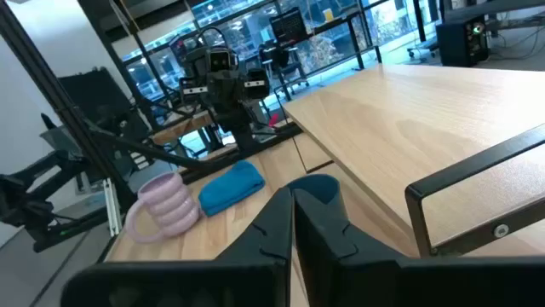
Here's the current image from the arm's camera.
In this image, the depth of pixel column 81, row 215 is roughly 824 mm.
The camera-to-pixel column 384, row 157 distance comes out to 218 mm.
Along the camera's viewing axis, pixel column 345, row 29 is 4169 mm out.
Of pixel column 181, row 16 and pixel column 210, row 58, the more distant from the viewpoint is pixel column 181, row 16.
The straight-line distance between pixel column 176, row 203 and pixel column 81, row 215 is 509 mm.
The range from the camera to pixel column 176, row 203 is 513 mm.
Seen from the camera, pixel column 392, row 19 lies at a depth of 4104 mm.
